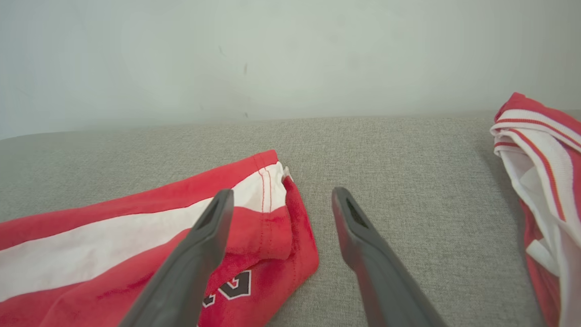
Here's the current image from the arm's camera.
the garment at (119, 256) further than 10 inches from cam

nope

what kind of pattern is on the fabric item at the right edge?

it has red and white stripes.

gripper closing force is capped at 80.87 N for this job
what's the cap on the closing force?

80.87 N

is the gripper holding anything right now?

no, nothing between the fingers

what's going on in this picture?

an open two-fingered gripper is over a grey fabric-like surface with red and white clothing on the left and right, and a pale wall behind.

